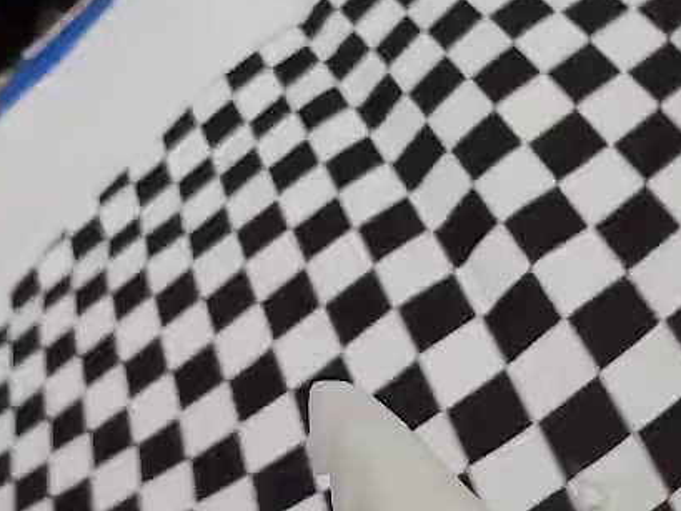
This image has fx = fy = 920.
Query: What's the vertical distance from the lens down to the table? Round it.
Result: approximately 0.19 metres
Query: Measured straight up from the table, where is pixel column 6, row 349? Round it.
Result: approximately 0.00 metres
